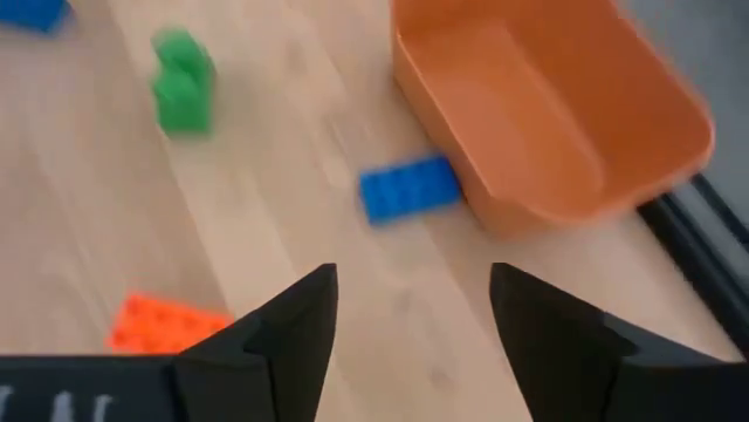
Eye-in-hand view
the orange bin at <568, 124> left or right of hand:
right
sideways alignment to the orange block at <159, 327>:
12.8 cm to the left
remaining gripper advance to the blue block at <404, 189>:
14.3 cm
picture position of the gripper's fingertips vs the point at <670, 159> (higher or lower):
lower
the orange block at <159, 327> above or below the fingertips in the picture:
below
